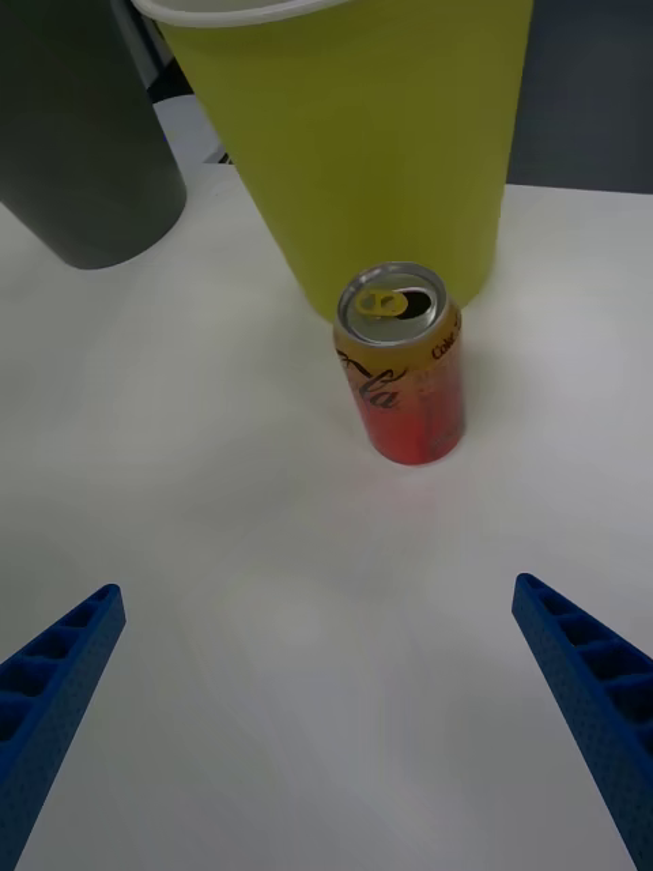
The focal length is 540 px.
What does the can measure across? In centimeters, please. Reply in plain English.
Answer:
Around 5.9 centimetres, I'd say.
How far does the can @ (402,366) sit from the green bin @ (366,138)? In centimeters, please. Reply in plain English.
Answer:
Roughly 11.4 centimetres.
please estimate depth for the green bin
In centimeters, please. Reply in plain English.
Answer:
25.7 centimetres.
